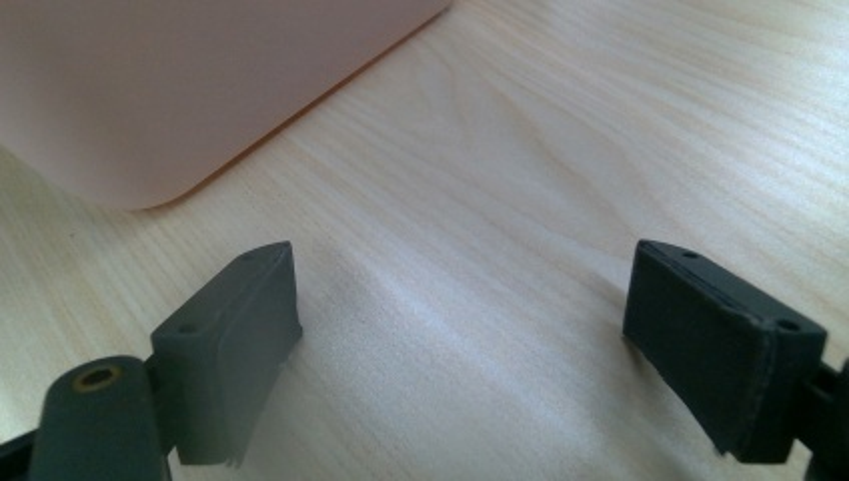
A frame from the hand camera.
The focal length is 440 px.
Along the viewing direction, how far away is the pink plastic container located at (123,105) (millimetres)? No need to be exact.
Approx. 93mm.
